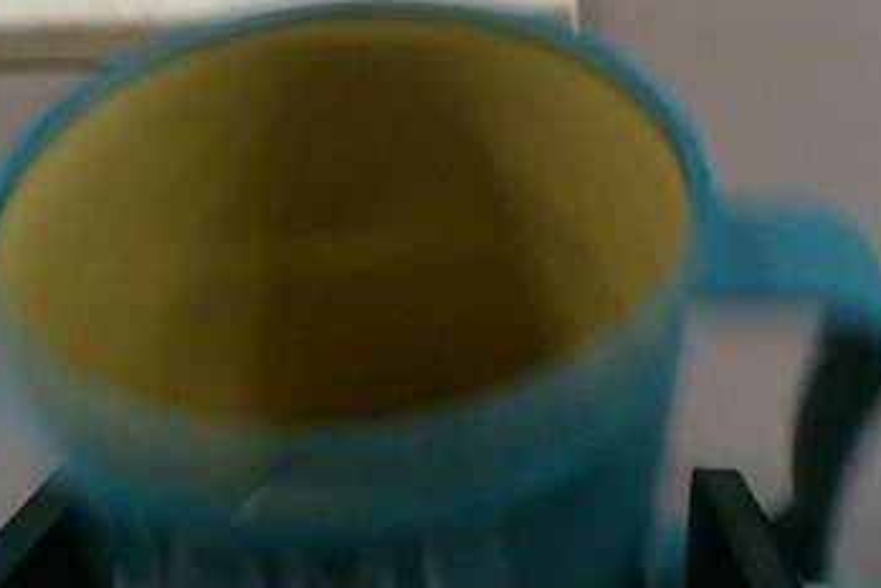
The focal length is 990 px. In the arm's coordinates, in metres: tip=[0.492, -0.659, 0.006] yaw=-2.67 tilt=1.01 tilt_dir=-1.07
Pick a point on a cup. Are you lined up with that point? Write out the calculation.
Cup: pixel (327, 287)
Spot straight below the gripper: (399, 524)
Offset right in the picture ≈ -0.008 m
Offset up in the picture ≈ 0.015 m
Picture right, in the arm's axes = (cos(yaw), sin(yaw)) = (cos(-2.67), sin(-2.67)) = (-0.891, -0.454)
Picture up, in the arm's axes = (-sin(yaw), cos(yaw)) = (0.454, -0.891)
Move = offset right × picture right + offset up × picture up = -0.008 × (-0.891, -0.454) + 0.015 × (0.454, -0.891) = (0.014, -0.010) m
Goal = tip + move = (0.492, -0.659) + (0.014, -0.010) = (0.506, -0.669) m
Distance to move = √(0.014² + (-0.010)²) = 0.017 m
Lined up (within 0.02 m)? 0.017 < 0.02, so yes
